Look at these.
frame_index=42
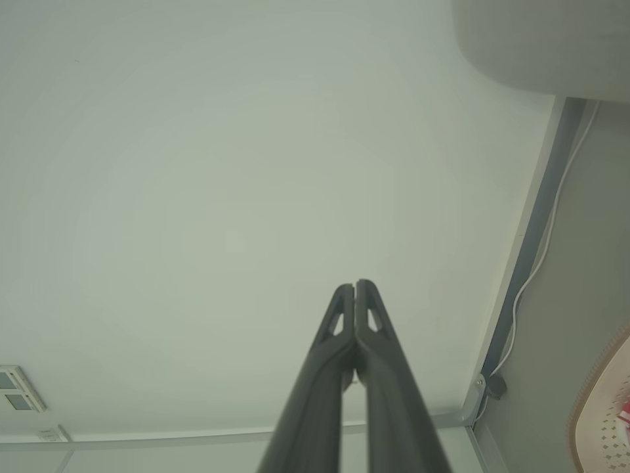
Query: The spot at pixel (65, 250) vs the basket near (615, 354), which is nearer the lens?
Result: the basket near (615, 354)
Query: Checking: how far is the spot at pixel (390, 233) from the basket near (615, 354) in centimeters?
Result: 45.2 centimetres
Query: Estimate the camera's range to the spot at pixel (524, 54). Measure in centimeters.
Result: 27.3 centimetres
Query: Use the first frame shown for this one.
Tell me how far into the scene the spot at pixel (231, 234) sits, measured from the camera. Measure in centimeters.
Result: 71.3 centimetres
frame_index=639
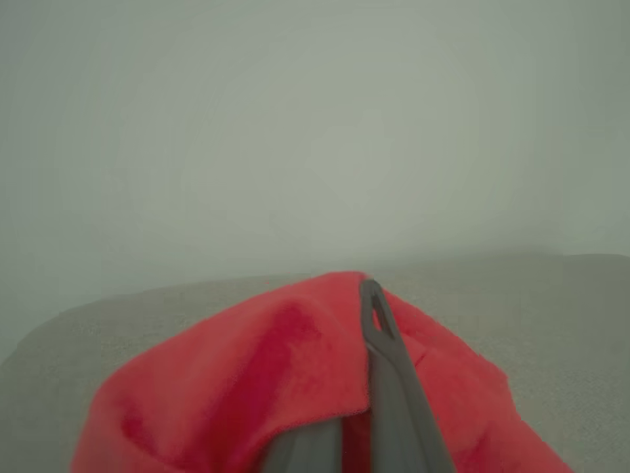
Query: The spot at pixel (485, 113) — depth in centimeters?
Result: 40.1 centimetres
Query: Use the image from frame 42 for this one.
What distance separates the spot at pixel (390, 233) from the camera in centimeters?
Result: 71.9 centimetres
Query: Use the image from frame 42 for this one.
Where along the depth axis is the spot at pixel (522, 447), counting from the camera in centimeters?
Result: 75.7 centimetres
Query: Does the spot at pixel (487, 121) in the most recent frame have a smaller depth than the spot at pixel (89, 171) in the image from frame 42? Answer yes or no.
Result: yes
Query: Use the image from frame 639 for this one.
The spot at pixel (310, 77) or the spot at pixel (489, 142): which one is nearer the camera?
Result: the spot at pixel (310, 77)
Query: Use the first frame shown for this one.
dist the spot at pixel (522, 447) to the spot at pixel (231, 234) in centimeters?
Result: 92.9 centimetres
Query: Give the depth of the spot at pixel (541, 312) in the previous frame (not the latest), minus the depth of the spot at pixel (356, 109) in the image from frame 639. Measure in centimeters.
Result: 34.6 centimetres
